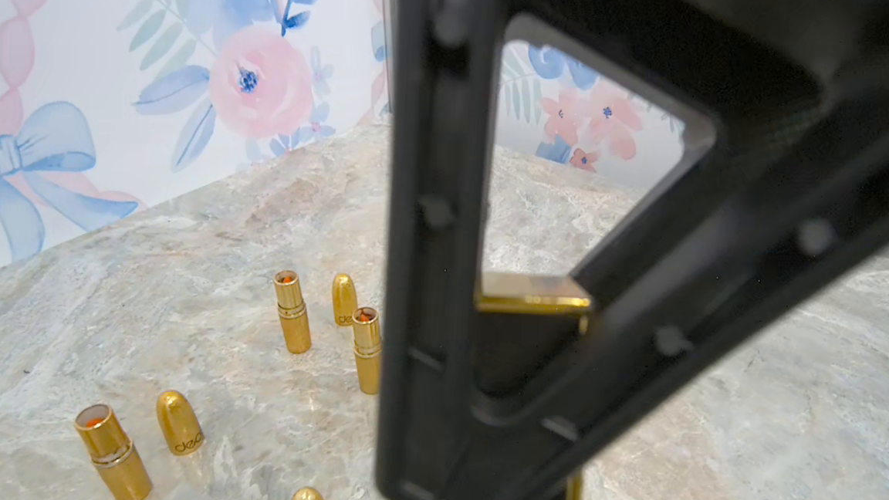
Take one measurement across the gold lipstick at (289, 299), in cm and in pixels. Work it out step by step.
True size ≈ 6.1 cm
Edges: (284, 270), (300, 352)
Size in the image = √((300 − 284)² + (352 − 270)²) = 84 px
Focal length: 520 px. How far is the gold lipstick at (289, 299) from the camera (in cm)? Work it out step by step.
Distance from the camera = focal length × true size / size in the image = 520 × 6.1 / 84 = 37.8 cm
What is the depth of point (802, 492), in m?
0.32
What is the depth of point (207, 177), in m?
0.61
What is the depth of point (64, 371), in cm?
36.9
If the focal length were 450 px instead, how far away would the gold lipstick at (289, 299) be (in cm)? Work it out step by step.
Distance from the camera = focal length × true size / size in the image = 450 × 6.1 / 84 = 32.7 cm
